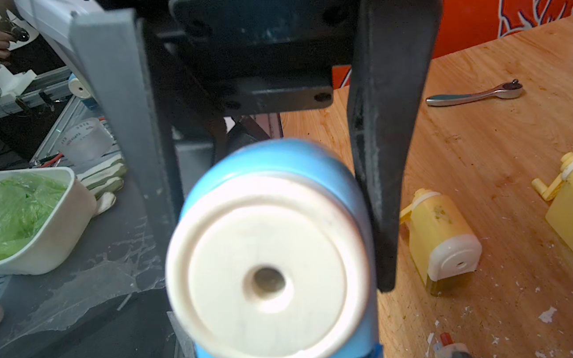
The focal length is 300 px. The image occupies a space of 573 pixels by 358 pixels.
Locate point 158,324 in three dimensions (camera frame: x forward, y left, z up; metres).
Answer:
(0.380, 0.156, -0.170)

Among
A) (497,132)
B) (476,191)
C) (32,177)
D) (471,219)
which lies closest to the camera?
(471,219)

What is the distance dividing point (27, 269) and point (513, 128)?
758 mm

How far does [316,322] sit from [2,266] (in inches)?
22.49

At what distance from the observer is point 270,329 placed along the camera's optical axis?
72mm

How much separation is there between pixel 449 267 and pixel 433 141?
24.8 cm

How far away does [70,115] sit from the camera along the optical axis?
2.848ft

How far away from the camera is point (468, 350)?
257 millimetres

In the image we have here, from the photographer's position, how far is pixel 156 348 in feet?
1.184

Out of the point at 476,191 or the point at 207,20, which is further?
the point at 476,191

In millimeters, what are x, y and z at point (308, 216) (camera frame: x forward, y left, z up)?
(66, -5, -8)

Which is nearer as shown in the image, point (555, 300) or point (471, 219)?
point (555, 300)

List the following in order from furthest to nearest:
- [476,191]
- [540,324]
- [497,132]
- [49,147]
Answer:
[49,147]
[497,132]
[476,191]
[540,324]

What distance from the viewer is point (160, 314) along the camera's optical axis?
0.390 m

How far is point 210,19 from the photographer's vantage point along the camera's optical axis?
87 mm

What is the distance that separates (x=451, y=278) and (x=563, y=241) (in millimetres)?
149

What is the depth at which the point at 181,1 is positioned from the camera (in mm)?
81

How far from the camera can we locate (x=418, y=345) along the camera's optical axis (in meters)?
0.274

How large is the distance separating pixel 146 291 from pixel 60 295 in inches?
5.64

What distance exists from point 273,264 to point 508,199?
40.1 centimetres

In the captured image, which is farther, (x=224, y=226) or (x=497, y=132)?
(x=497, y=132)

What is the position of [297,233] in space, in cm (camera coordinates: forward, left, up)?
(6.7, -0.3, -1.2)

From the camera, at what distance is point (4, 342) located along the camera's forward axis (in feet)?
1.424
